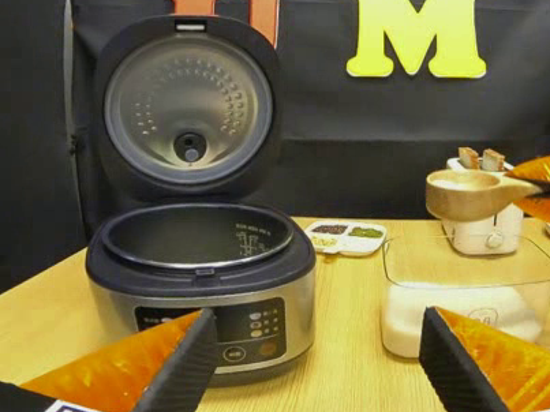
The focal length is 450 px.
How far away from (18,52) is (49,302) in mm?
707

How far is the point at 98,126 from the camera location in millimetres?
460

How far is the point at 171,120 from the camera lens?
0.486m

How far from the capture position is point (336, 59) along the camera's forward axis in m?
0.923

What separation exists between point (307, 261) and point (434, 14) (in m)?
0.790

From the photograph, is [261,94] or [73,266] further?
[73,266]

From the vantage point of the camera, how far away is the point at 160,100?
46.6cm

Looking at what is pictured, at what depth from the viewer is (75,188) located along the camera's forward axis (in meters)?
1.102

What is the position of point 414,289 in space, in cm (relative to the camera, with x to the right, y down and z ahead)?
(13.4, 9.9, 41.4)

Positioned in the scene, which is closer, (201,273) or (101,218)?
(201,273)

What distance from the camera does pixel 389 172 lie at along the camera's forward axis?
97.5 cm

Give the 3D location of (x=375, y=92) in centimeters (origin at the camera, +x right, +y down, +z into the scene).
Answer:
(22.6, -28.9, 92.9)

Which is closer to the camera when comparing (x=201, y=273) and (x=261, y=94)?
(x=201, y=273)

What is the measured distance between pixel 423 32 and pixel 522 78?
0.270 m

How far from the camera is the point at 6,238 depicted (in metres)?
0.927

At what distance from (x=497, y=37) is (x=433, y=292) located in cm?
77.7

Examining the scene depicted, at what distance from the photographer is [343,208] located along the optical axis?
40.06 inches

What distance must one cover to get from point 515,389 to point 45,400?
0.376 ft

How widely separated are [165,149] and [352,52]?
60.1cm

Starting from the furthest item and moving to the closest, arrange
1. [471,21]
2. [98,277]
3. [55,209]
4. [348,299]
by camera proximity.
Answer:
[55,209] → [471,21] → [348,299] → [98,277]

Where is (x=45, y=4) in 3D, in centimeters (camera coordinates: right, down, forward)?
(-60.1, -52.6, 87.4)

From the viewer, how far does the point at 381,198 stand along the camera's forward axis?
996mm

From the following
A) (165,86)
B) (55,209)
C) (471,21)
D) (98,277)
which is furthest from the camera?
(55,209)
